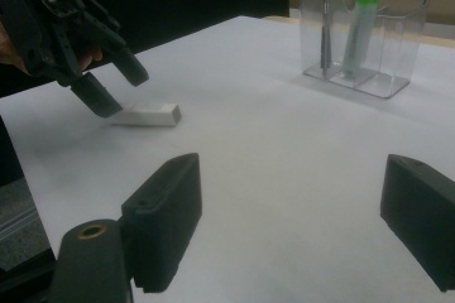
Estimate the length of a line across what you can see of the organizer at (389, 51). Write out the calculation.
True span ≈ 13.3 cm
Edges: (301, 49), (417, 49)
Span in pixels = 417 - 301 = 116 px
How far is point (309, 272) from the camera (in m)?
0.167
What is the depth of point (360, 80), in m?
0.314
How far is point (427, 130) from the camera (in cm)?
25.6
